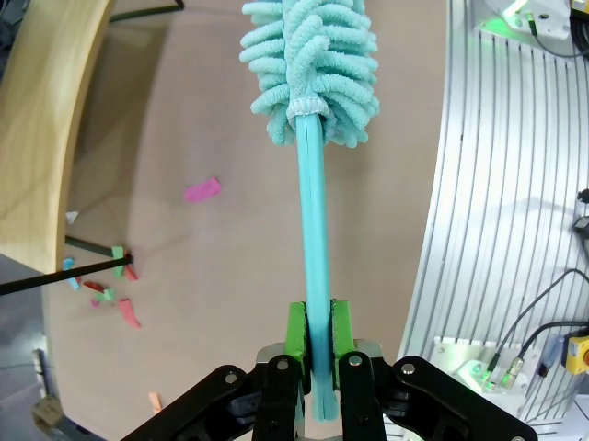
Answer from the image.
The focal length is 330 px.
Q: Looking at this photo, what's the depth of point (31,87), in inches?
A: 11.5 in
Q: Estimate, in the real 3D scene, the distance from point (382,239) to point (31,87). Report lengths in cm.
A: 48.7 cm
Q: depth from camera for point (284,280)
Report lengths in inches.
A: 16.7 in
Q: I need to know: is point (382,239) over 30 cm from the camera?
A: yes
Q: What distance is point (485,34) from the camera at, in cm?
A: 50.3 cm
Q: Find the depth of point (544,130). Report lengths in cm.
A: 49.6 cm
